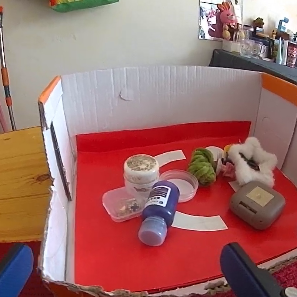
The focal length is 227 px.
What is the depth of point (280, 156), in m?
0.249
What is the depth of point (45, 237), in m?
0.127
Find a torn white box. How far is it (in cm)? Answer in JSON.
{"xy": [163, 96], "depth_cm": 25.8}
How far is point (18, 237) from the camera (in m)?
0.193
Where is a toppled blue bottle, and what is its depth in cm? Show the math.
Pixel: (157, 213)
Endpoints: (143, 208), (174, 218)
Size in the image = √((174 − 143)² + (218 − 208)²) = 33 px
Actual size ≈ 2.6 cm
Distance from the camera = focal length × actual size / size in the image = 227 × 2.6 / 33 = 17.9 cm
